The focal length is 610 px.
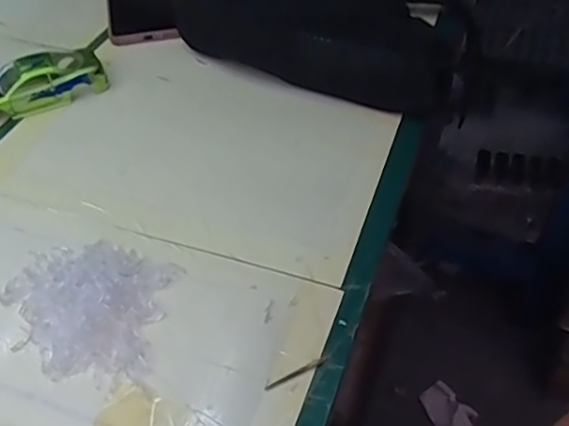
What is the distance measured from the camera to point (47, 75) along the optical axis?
0.533 m

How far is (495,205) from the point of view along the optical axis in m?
1.110

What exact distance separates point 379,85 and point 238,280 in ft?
0.700

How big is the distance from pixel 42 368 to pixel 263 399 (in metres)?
0.134

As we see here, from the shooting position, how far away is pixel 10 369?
36.3 centimetres

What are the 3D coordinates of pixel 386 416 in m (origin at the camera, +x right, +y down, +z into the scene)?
(0.189, 0.377, 1.134)

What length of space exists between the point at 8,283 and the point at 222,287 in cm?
14.5

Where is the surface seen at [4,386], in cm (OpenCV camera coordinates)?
(-16.6, 10.2, 35.6)

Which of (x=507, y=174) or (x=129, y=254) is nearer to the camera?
(x=129, y=254)

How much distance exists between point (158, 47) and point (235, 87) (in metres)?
0.105

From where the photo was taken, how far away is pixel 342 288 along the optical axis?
0.408 metres

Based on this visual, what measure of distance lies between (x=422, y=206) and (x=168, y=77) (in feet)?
2.226

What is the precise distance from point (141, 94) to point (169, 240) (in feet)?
0.628

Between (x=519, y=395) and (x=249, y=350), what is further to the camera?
(x=519, y=395)

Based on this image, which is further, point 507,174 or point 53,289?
point 507,174

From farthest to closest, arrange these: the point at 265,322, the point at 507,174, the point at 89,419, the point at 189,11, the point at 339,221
1. the point at 507,174
2. the point at 189,11
3. the point at 339,221
4. the point at 265,322
5. the point at 89,419

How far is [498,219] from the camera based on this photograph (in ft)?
3.697

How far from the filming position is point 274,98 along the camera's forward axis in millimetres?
543

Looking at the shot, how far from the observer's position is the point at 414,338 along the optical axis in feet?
3.961

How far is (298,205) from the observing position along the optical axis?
17.85 inches

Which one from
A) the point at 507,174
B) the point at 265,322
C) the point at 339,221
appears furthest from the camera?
the point at 507,174

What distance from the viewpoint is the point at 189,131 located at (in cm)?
53.0

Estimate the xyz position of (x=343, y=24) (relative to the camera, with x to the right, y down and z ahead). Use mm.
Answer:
(49, -158, 513)
